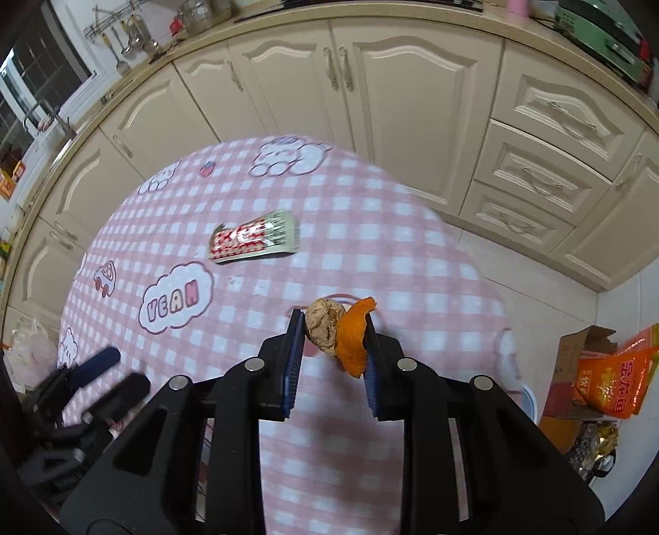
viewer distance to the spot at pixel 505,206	666 mm
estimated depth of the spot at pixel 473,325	137 mm
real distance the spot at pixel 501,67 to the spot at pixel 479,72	56 mm
